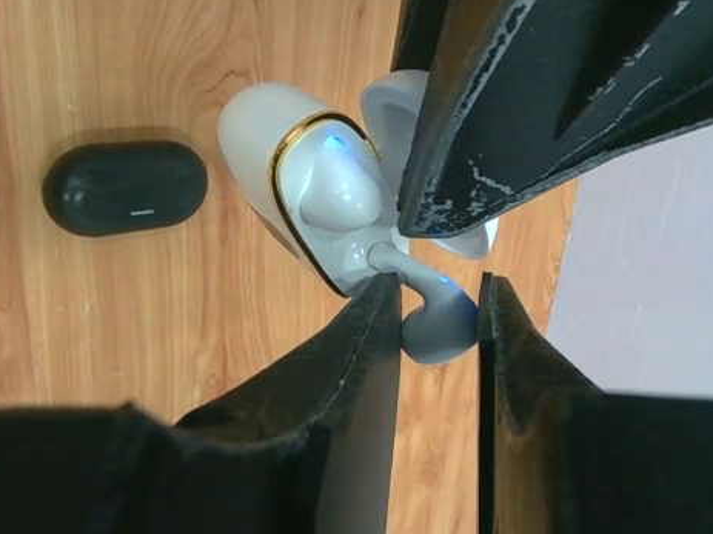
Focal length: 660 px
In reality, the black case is 4 centimeters wide.
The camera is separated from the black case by 27 centimeters.
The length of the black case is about 7 centimeters.
